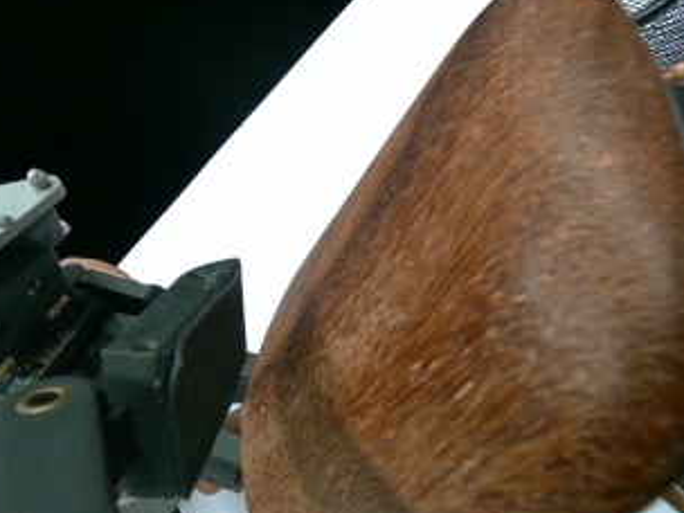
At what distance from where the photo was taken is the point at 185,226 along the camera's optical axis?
50.5 centimetres

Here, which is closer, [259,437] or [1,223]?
[259,437]

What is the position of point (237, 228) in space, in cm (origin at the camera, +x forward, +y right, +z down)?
(44.8, -9.4, -2.5)

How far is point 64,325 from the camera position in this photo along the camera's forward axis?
18.5 cm

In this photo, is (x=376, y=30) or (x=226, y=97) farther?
(x=226, y=97)

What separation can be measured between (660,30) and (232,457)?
222mm

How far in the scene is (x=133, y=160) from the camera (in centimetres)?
125.7

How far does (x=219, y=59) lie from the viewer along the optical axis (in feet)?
4.152

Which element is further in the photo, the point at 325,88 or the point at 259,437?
the point at 325,88

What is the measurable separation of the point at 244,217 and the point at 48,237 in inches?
11.01

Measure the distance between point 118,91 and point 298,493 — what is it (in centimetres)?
128.9

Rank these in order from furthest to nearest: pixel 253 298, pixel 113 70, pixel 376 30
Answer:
pixel 113 70
pixel 376 30
pixel 253 298

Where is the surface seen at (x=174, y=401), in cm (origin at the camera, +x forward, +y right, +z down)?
(6.9, -2.3, 2.0)

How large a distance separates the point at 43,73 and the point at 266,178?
0.898 meters

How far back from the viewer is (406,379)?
0.062 m

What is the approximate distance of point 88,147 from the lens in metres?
1.184

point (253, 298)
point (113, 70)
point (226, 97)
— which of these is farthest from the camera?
point (226, 97)

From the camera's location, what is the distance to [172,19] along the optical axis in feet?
3.863

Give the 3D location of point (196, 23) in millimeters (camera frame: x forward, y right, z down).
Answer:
(1207, -352, -567)

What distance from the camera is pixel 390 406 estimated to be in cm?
6.4

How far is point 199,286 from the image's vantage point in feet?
0.283

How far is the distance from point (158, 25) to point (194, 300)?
1.284m
